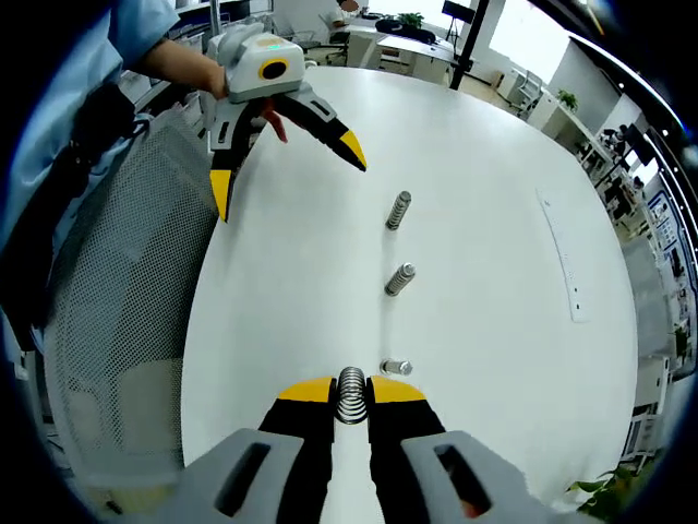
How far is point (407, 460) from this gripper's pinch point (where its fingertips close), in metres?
0.081

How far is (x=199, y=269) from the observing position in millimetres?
254

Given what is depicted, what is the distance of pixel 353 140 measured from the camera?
0.221 meters

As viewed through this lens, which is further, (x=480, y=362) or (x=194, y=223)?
(x=194, y=223)

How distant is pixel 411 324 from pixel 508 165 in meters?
0.429

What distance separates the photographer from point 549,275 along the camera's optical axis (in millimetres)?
282

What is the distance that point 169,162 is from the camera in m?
0.194

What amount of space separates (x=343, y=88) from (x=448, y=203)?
39.4 centimetres

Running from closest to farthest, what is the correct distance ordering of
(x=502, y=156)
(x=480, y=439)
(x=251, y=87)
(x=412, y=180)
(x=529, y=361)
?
(x=251, y=87)
(x=480, y=439)
(x=529, y=361)
(x=412, y=180)
(x=502, y=156)

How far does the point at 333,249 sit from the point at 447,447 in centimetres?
22.6

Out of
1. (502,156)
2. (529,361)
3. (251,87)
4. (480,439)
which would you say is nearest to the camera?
(251,87)

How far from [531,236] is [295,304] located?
38.9cm

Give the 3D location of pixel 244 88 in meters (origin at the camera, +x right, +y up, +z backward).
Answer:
(-0.099, 0.166, -0.144)

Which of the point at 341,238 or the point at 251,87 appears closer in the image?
the point at 251,87

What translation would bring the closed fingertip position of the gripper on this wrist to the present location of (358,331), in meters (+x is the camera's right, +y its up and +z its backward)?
(0.001, 0.001, -0.099)

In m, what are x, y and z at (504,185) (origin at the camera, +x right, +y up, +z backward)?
(0.288, 0.163, -0.348)

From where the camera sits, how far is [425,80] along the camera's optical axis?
1931 millimetres

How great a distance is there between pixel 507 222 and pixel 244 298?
1.287 feet

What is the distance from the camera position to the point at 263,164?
11.77 inches

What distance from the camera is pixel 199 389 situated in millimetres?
178

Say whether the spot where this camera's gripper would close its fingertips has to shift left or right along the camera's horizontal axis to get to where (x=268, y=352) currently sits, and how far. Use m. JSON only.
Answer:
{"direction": "left", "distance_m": 0.087}

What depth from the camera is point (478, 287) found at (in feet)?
0.846

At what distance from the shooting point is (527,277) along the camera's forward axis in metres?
0.274

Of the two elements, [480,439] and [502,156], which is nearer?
[480,439]

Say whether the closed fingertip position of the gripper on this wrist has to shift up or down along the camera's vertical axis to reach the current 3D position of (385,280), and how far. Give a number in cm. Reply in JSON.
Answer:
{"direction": "up", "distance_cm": 5.1}

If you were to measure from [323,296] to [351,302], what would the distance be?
0.030 m

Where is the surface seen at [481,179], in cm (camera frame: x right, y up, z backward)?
(22.8, 16.2, -34.2)
